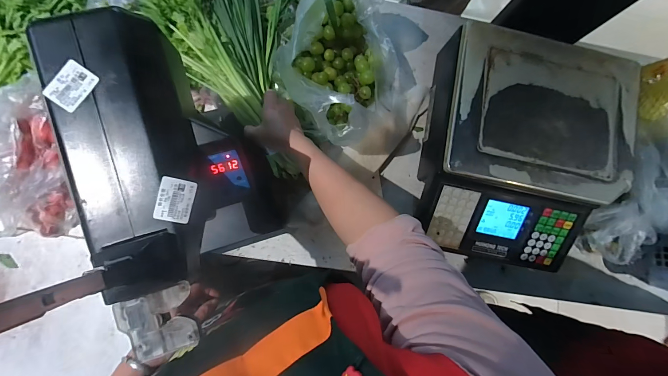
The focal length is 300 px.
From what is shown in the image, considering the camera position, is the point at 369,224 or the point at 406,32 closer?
the point at 369,224

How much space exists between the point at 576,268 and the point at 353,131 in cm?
61.2

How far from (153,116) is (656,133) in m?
0.81

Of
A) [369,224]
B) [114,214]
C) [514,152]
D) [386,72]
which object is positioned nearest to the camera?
[114,214]

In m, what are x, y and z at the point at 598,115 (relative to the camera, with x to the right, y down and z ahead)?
(0.479, -0.130, 0.541)

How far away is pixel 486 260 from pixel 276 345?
0.54 m

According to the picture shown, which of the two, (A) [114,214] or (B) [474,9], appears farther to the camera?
(B) [474,9]

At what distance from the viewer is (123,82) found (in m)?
0.28

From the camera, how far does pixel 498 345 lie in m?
0.23

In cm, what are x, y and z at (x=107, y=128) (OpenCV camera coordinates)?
(-20.2, -5.3, 27.5)

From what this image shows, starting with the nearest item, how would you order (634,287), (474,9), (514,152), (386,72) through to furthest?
(514,152) < (386,72) < (634,287) < (474,9)

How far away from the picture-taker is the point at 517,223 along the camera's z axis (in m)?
0.58

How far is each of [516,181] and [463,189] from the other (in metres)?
0.09

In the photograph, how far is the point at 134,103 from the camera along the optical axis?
0.28 metres

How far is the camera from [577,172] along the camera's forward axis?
0.52 m

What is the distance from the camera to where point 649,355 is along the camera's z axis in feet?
2.08

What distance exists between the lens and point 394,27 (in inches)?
27.01

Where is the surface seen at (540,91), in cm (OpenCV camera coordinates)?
(37.0, -17.3, 53.6)

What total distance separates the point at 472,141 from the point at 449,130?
0.140ft

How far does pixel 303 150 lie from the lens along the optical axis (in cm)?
47.0

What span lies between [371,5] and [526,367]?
554 mm

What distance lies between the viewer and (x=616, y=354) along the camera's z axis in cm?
70.1
